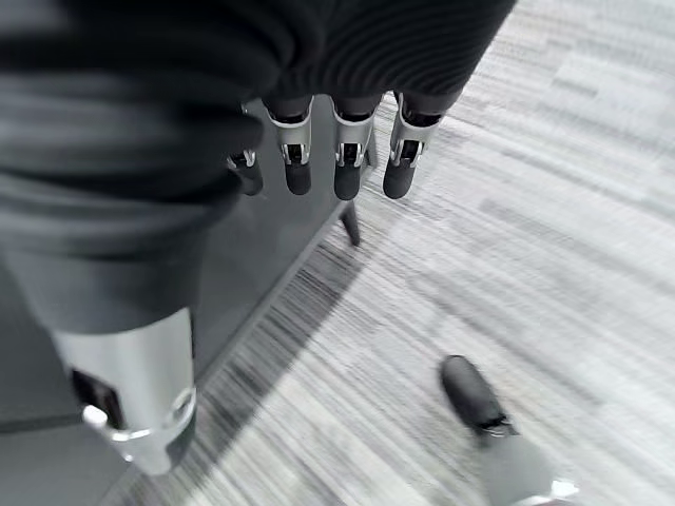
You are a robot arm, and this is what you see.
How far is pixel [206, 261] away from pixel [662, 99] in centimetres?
approx. 87.2cm

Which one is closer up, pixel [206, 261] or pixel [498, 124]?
pixel [206, 261]

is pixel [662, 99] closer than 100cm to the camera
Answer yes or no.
yes

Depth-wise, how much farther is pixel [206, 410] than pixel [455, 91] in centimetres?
approx. 51.6cm

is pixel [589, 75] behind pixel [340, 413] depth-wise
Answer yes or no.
yes

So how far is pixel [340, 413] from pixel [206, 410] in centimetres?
approx. 25.3cm

